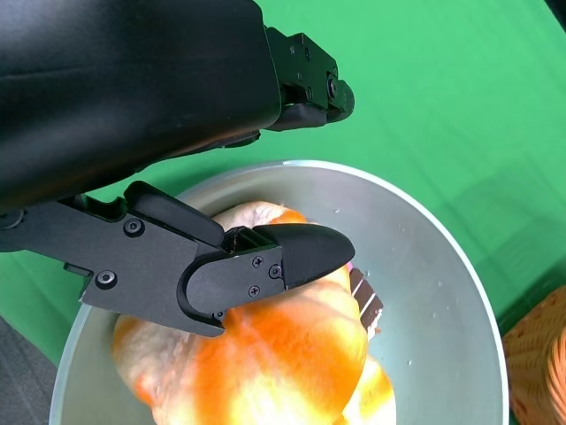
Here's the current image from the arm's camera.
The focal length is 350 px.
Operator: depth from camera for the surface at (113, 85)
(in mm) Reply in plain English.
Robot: The camera is separated from the surface at (113, 85) by 65 mm.
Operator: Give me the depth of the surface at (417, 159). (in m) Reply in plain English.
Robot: The camera is separated from the surface at (417, 159) by 0.307 m.
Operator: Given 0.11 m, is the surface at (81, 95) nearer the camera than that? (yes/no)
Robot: Yes
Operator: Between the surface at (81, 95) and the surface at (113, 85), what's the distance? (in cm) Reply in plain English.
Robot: A straight line from the surface at (81, 95) to the surface at (113, 85) would be 0.6 cm long.
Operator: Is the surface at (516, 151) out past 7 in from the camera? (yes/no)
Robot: Yes
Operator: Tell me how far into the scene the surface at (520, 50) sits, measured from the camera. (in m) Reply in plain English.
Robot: The surface at (520, 50) appears at a camera distance of 0.372 m.
